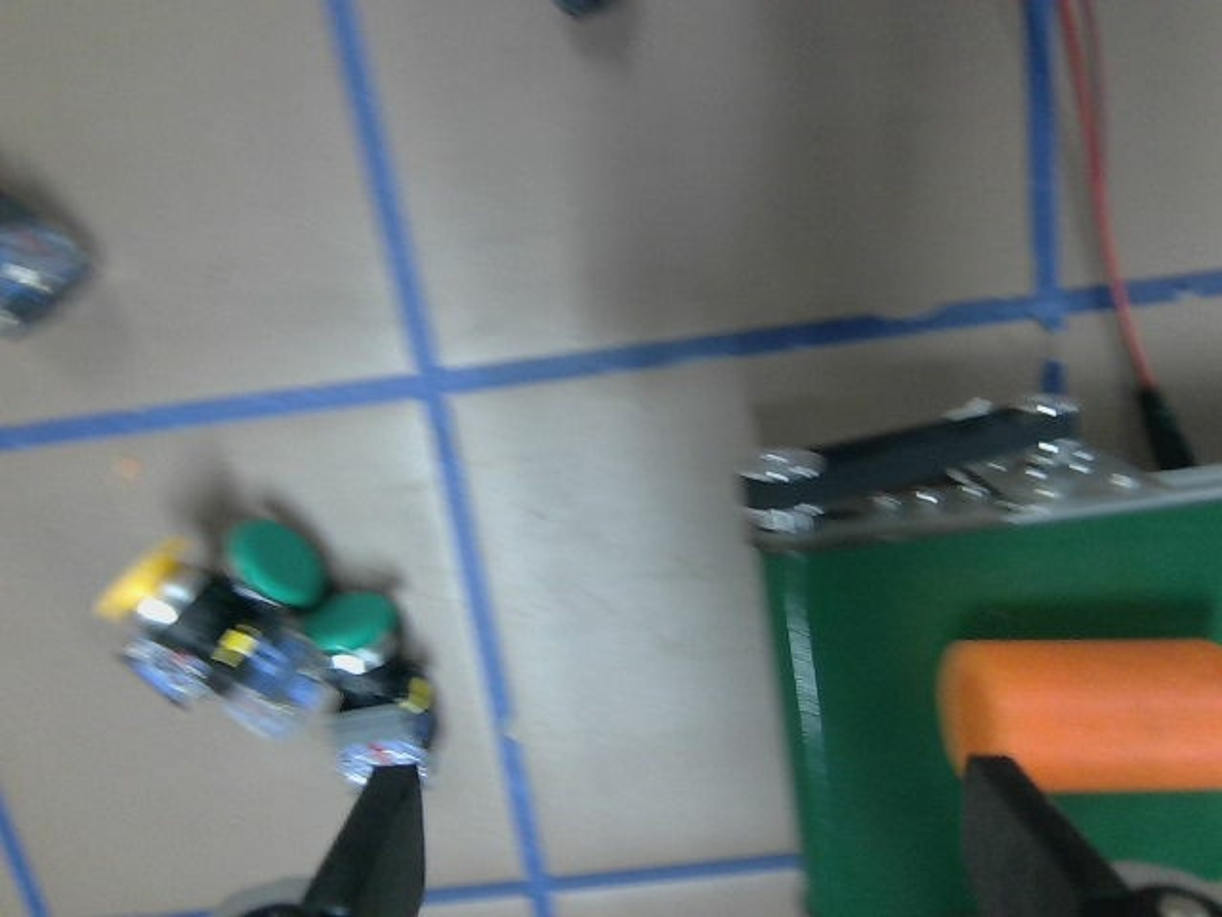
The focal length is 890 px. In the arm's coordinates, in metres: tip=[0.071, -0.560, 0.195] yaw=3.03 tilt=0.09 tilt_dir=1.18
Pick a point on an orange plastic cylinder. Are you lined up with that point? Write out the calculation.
Orange plastic cylinder: at (1096, 715)
Spot straight below the gripper: (662, 507)
Gap right in the picture ≈ 0.132 m
Gap up in the picture ≈ -0.046 m
Picture right, in the arm's axes = (cos(yaw), sin(yaw)) = (cos(3.03), sin(3.03)) = (-0.994, 0.111)
Picture up, in the arm's axes = (-sin(yaw), cos(yaw)) = (-0.111, -0.994)
Move = gap right × picture right + gap up × picture up = 0.132 × (-0.994, 0.111) + (-0.046) × (-0.111, -0.994) = (-0.126, 0.060) m
Target = tip + move = (0.071, -0.560) + (-0.126, 0.060) = (-0.055, -0.500) m
Distance to move = √((-0.126)² + 0.060²) = 0.140 m
Lined up (within 0.02 m)? 0.140 ≥ 0.02, so no
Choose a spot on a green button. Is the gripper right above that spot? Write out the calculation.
Green button: at (270, 554)
Spot straight below the gripper: (662, 507)
Gap right in the picture ≈ -0.157 m
Gap up in the picture ≈ -0.015 m
Picture right, in the arm's axes = (cos(yaw), sin(yaw)) = (cos(3.03), sin(3.03)) = (-0.994, 0.111)
Picture up, in the arm's axes = (-sin(yaw), cos(yaw)) = (-0.111, -0.994)
Move = gap right × picture right + gap up × picture up = -0.157 × (-0.994, 0.111) + (-0.015) × (-0.111, -0.994) = (0.158, -0.003) m
Target = tip + move = (0.071, -0.560) + (0.158, -0.003) = (0.229, -0.563) m
Distance to move = √(0.158² + (-0.003)²) = 0.158 m
Lined up (within 0.02 m)? 0.158 ≥ 0.02, so no
